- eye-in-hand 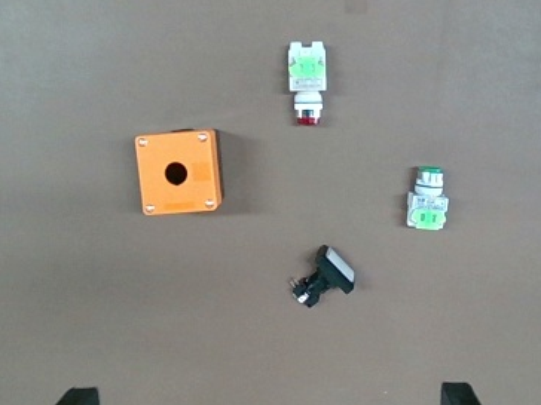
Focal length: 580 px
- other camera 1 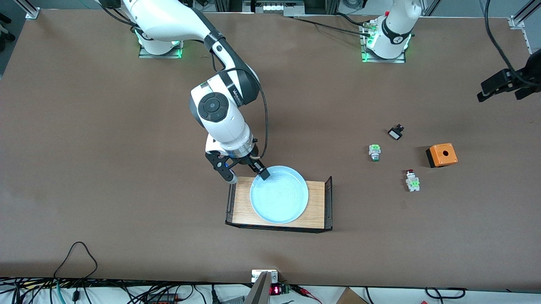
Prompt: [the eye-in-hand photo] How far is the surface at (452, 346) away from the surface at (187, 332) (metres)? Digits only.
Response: 0.296

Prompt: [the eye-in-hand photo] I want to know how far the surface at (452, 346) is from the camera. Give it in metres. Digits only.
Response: 0.639

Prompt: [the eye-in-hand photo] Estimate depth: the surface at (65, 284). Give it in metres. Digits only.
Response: 0.649

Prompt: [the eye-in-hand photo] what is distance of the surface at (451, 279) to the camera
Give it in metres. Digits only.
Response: 0.625

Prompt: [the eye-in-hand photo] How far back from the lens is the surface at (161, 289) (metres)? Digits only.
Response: 0.645

